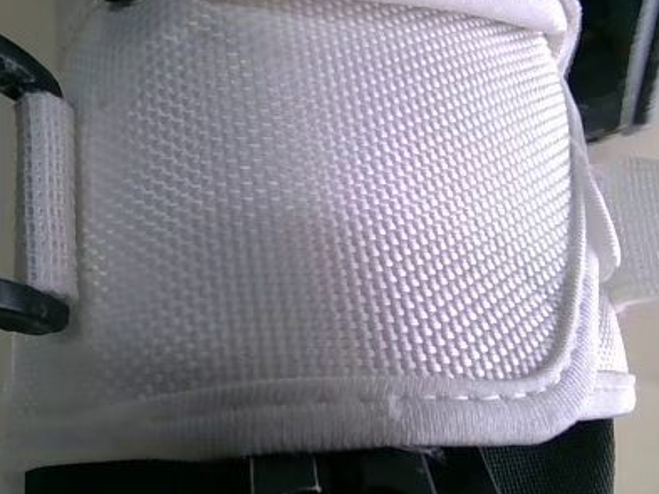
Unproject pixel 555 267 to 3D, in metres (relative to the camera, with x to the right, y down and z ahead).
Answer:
(0.026, 0.002, 0.079)

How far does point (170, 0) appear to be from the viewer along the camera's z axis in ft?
0.245

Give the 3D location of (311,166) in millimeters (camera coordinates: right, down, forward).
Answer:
(-2, -8, 69)

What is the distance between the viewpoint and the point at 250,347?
2.48 inches

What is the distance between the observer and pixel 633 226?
0.373ft

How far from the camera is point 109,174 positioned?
0.237 ft

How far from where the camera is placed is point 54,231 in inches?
2.71

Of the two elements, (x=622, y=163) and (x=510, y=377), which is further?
(x=622, y=163)

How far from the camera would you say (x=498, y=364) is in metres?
0.068

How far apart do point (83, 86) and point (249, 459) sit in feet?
0.158

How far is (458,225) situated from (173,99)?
0.034 m

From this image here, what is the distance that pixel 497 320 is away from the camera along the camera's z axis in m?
0.071

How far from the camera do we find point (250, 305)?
6.4 centimetres

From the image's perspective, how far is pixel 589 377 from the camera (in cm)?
7.6

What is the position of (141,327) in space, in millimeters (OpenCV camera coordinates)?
(-19, 8, 66)

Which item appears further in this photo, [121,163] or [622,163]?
[622,163]

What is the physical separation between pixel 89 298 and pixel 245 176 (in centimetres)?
2.2

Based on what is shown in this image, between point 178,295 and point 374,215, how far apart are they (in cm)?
2.2

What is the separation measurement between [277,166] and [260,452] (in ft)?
0.094

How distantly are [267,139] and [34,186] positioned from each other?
0.026 m
